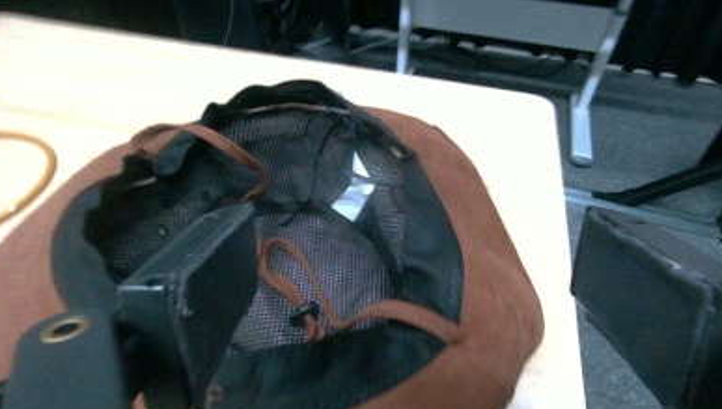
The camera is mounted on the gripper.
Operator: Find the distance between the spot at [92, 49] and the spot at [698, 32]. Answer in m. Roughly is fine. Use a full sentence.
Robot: Measured point to point, the spot at [92, 49] and the spot at [698, 32] are 2.2m apart.
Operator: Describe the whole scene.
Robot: A brown brimmed hat lies upside down on a pale tabletop, showing its dark mesh lining and a brown cord. Dark gripper jaws reach in from the edges of the view, with one over the hat and the other off to the right. Behind the table there are metal legs, a grey floor and dark fabric.
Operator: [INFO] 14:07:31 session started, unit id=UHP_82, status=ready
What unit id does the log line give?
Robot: The unit id in the log line is UHP_82.
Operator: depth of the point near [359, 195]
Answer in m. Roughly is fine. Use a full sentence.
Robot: The estimated depth of the point near [359, 195] from the camera is 0.3m.
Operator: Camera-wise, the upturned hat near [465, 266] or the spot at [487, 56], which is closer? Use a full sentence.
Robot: The upturned hat near [465, 266] and the spot at [487, 56] differ in depth, and the closer of them is the upturned hat near [465, 266].
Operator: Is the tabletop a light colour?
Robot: Yes, the tabletop is light.
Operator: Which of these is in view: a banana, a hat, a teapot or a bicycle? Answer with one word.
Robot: Hat
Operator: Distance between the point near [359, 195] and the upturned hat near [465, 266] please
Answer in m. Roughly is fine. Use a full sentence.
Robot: The 3D distance between the point near [359, 195] and the upturned hat near [465, 266] comes to 0.1m.
